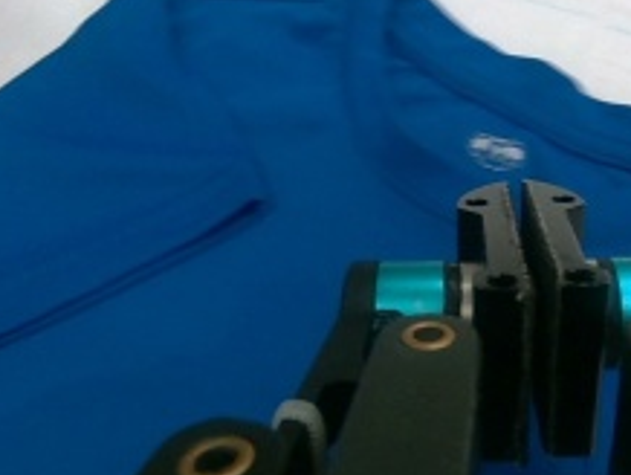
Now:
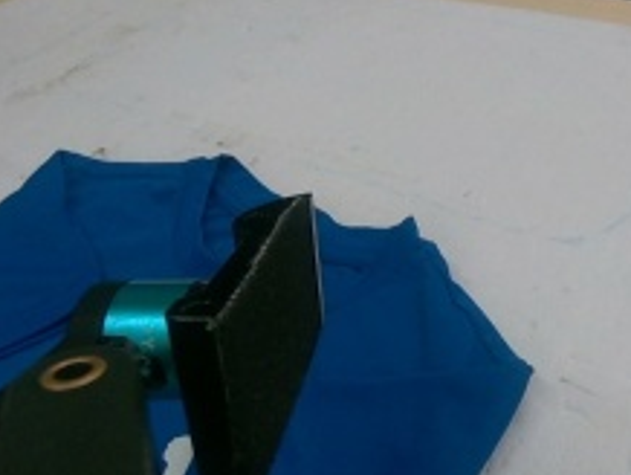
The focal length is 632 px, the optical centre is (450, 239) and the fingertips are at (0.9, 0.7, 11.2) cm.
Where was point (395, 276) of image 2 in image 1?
out of view
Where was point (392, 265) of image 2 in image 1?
out of view
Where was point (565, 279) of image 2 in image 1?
out of view
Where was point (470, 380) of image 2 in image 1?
out of view
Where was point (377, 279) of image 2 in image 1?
out of view
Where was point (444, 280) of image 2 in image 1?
out of view
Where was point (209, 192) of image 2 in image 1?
[385, 33]
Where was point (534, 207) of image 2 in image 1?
out of view
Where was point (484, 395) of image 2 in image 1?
out of view
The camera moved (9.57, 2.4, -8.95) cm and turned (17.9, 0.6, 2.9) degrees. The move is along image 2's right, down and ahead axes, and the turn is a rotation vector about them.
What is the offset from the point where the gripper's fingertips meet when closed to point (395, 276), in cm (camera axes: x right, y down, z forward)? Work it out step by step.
Match in image 1: out of view, so can't triangulate
Depth by eye ≈ 26.2 cm
Right of the camera = (x - centre x) · depth / focal length = (395 - 450) · 26.2 / 632 = -2.3 cm
Down from the camera = (y - centre y) · depth / focal length = (276 - 239) · 26.2 / 632 = 1.5 cm
From the fingertips = (right, down, depth) - fingertips = (-2.3, 1.5, 26.2) - (0.9, 0.7, 11.2) = (-3.2, 0.8, 15.0) cm
Between the fingers? no
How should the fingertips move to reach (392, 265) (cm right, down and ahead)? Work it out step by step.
Match in image 1: out of view, so can't triangulate
Depth by eye ≈ 26.6 cm
Right of the camera = (x - centre x) · depth / focal length = (392 - 450) · 26.6 / 632 = -2.4 cm
Down from the camera = (y - centre y) · depth / focal length = (265 - 239) · 26.6 / 632 = 1.1 cm
From the fingertips = (right, down, depth) - fingertips = (-2.4, 1.1, 26.6) - (0.9, 0.7, 11.2) = (-3.3, 0.4, 15.4) cm
Between the fingers? no
